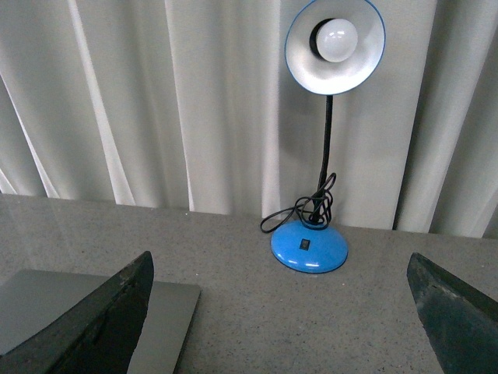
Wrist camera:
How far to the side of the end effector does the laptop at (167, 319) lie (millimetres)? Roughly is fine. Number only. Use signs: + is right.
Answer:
-119
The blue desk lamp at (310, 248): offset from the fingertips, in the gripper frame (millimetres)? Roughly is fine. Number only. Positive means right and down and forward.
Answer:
+94, +277, +331
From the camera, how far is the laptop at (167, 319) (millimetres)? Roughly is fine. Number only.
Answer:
418
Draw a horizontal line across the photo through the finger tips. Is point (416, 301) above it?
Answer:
no
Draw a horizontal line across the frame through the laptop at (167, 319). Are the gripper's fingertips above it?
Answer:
yes
